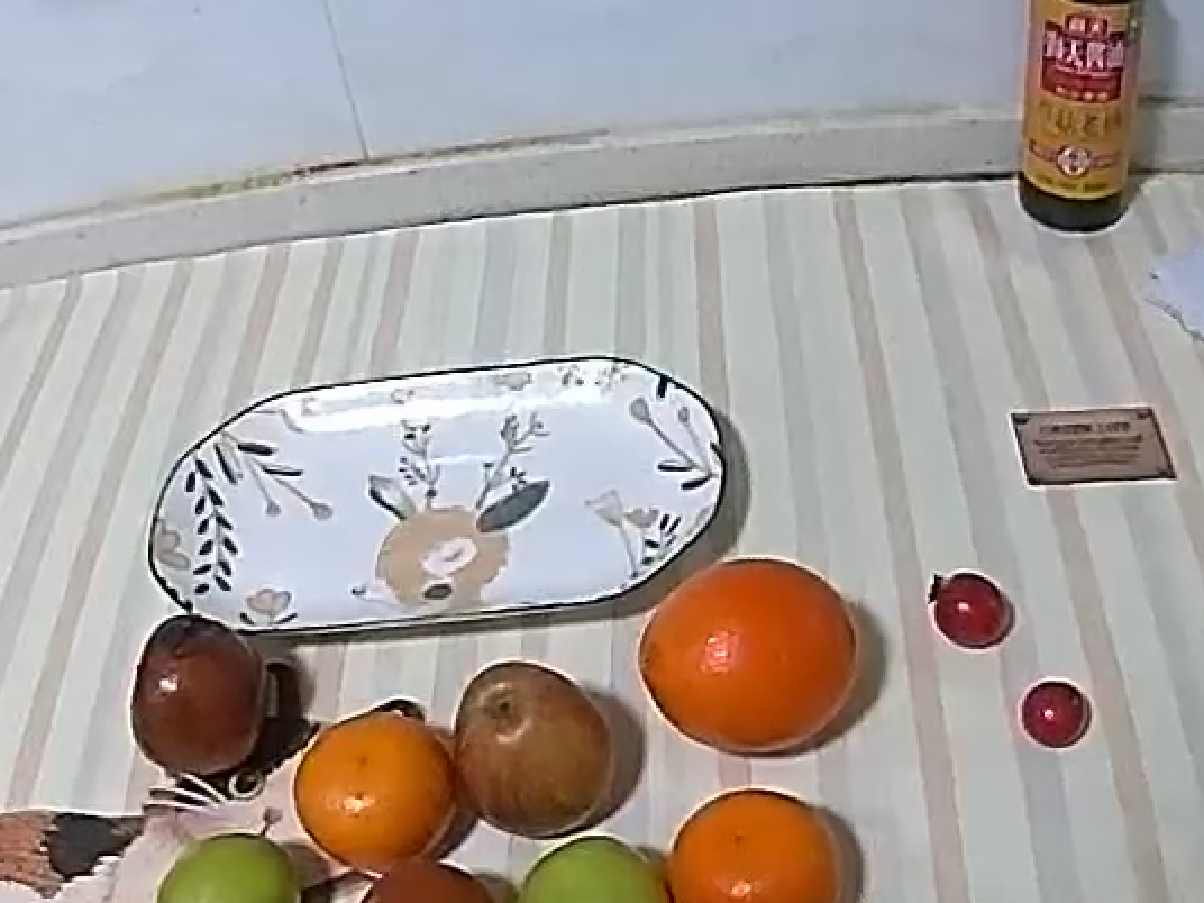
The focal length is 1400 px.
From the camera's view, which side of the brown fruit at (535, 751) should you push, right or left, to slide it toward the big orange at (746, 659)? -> left
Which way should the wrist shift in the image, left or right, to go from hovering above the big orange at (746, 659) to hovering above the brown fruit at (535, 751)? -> left
